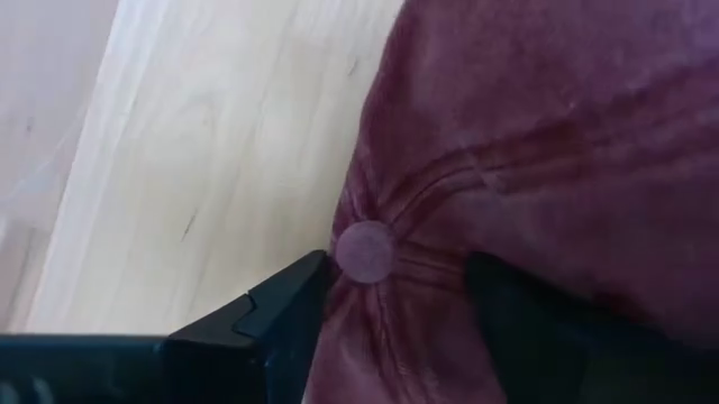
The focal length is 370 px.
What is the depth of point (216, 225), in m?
0.100
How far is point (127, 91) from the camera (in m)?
0.094
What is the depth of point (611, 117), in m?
0.080
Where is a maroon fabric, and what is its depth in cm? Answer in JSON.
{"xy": [535, 161], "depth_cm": 8.7}
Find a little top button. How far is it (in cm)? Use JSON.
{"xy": [365, 251], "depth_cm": 9.7}
